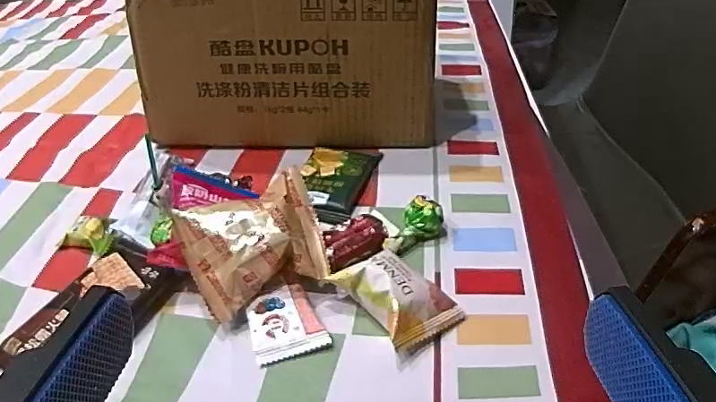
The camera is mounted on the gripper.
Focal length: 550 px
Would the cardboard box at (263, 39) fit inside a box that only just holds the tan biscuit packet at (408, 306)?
no
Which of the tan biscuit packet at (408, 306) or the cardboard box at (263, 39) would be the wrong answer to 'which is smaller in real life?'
the cardboard box
